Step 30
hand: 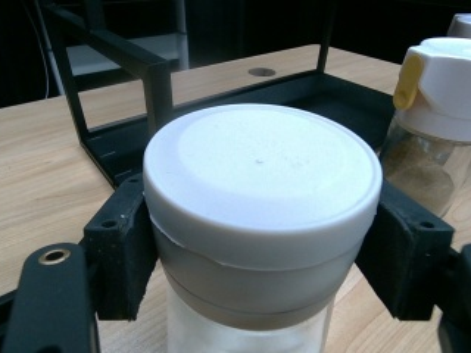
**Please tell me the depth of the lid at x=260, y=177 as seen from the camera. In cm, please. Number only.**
6.2

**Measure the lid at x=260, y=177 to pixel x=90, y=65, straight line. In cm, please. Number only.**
190.8

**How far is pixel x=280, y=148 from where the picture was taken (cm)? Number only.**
7.0

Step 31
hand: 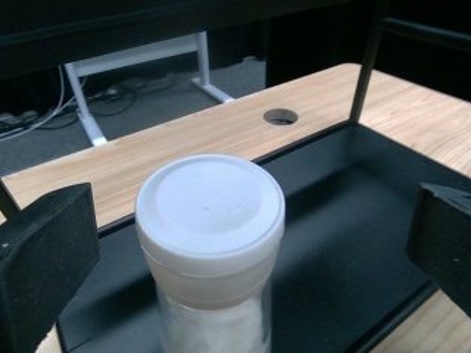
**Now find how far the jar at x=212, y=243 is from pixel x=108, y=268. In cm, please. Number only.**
18.2

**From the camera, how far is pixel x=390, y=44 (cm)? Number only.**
95.0

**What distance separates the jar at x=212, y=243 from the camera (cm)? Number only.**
10.4

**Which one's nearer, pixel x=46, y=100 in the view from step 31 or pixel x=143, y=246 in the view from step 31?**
pixel x=143, y=246 in the view from step 31

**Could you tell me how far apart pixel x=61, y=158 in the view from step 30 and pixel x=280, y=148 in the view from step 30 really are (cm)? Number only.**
31.0

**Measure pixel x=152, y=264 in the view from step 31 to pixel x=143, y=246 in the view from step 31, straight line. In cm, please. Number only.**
0.8

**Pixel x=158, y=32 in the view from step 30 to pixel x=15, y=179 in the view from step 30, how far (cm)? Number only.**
188.5

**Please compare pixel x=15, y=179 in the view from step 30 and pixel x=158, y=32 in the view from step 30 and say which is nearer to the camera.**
pixel x=15, y=179 in the view from step 30

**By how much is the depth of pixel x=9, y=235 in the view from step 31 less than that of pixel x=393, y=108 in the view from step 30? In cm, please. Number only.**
36.2

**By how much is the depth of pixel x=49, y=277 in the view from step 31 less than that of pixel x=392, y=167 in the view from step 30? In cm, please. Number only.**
17.3

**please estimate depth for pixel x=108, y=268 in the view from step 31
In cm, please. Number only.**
25.0

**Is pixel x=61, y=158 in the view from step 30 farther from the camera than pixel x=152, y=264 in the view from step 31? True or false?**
true

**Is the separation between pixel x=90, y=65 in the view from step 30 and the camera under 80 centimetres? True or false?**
false

